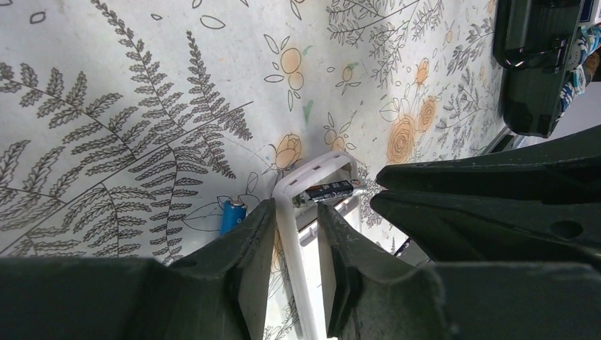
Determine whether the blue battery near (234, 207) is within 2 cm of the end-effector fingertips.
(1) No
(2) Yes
(1)
